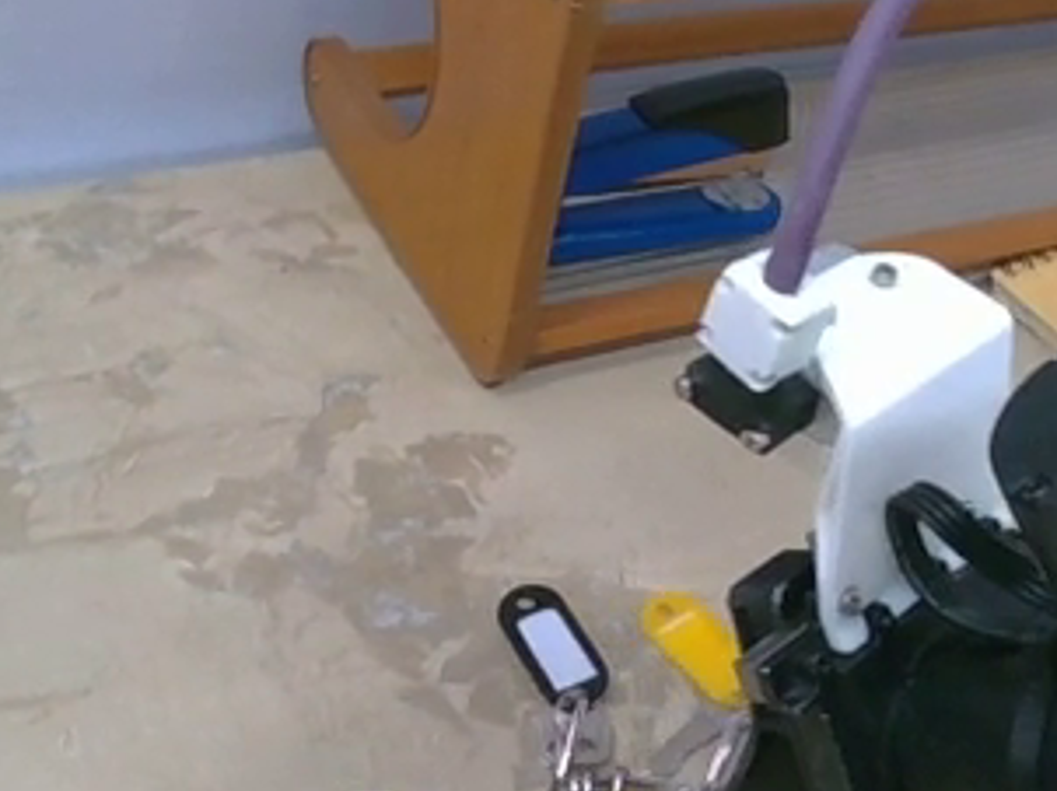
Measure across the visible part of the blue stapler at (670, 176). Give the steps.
Physical size ≈ 6.4 cm
Endpoints: (660, 87), (680, 250)
Size in the image = sqrt((680 - 660)^2 + (250 - 87)^2) = 164 px
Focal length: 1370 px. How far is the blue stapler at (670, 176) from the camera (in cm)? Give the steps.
Depth = focal length * physical size / size in the image = 1370 * 6.4 / 164 = 53.5 cm
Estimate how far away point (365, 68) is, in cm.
54.8
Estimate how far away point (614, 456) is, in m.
0.49
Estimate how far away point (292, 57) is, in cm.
57.7
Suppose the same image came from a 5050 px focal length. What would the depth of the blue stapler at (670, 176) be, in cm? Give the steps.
Depth = focal length * physical size / size in the image = 5050 * 6.4 / 164 = 197.1 cm
